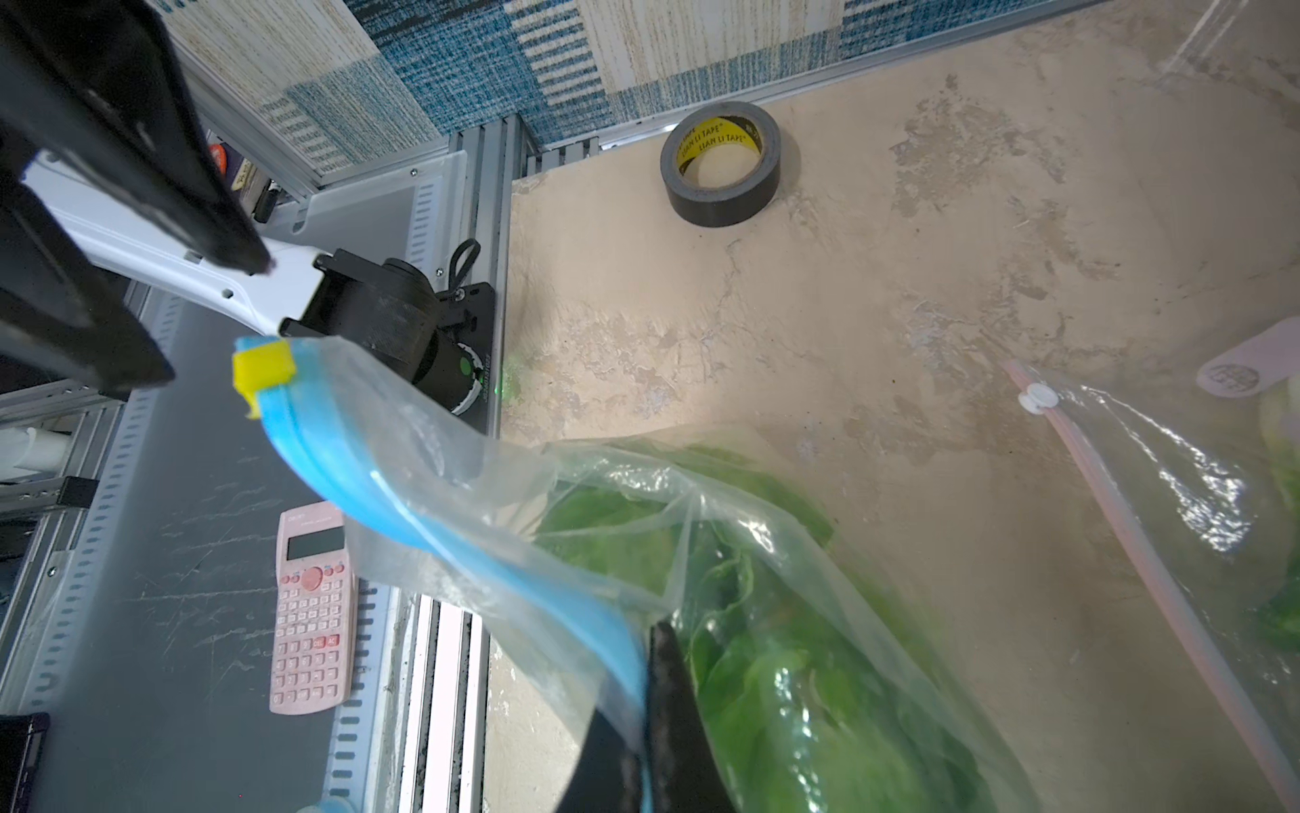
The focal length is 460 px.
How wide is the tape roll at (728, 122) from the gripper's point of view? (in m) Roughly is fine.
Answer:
0.11 m
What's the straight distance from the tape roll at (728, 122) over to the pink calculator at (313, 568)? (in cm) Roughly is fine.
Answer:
52 cm
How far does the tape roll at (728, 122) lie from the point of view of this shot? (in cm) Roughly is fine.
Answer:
42 cm
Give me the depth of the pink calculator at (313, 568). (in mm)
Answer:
392 mm
